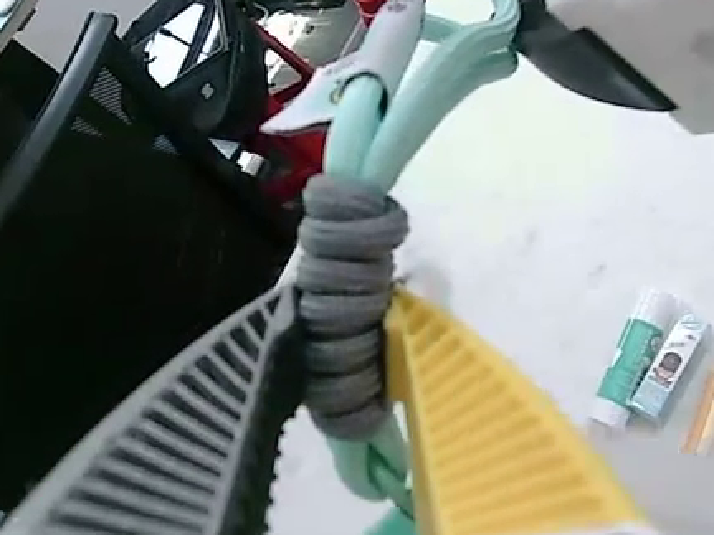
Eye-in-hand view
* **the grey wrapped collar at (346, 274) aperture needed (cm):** 1.4
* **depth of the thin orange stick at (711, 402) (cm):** 38.4
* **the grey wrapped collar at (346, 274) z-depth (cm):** 12.2
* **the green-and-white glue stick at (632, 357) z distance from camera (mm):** 401
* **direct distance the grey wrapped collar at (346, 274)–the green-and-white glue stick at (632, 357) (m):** 0.323
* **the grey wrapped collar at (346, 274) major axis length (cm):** 4.3
